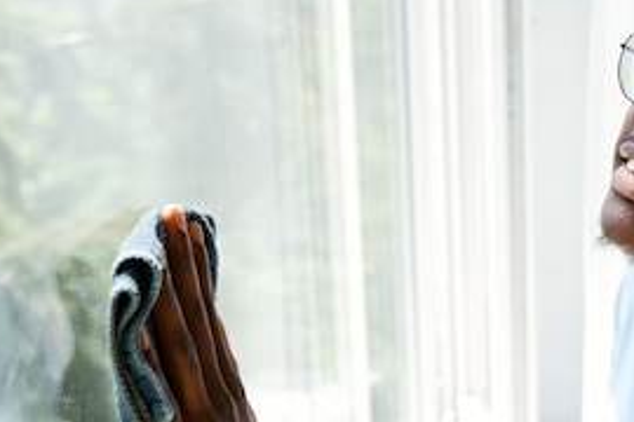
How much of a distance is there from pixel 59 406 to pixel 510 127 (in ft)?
3.41

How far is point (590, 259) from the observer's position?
4.90 feet

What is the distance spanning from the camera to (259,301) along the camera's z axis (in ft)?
3.33

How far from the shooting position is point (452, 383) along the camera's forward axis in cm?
174

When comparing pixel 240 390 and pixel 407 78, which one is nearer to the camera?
pixel 240 390

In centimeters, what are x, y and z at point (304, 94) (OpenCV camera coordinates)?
(-1, -11, 112)

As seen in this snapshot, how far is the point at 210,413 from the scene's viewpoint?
633 mm

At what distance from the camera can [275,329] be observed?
106cm

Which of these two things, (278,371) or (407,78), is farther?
(407,78)

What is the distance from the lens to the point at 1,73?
60 cm

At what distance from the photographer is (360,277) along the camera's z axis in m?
1.33

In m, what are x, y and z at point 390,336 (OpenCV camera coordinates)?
(0.10, 0.17, 1.47)

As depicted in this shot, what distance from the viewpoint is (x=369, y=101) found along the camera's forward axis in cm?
135

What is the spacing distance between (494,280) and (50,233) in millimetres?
1089

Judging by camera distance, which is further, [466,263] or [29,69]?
[466,263]

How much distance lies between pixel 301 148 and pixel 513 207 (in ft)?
1.99

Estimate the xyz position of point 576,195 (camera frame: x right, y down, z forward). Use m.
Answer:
(0.43, -0.03, 1.83)

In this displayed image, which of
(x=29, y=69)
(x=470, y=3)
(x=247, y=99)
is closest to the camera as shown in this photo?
(x=29, y=69)

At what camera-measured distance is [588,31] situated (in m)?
1.77

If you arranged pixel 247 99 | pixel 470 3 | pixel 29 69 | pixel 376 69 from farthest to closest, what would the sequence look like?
pixel 470 3, pixel 376 69, pixel 247 99, pixel 29 69

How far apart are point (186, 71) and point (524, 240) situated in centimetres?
92

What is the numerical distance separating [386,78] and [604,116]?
0.29m

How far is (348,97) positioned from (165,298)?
2.27 ft
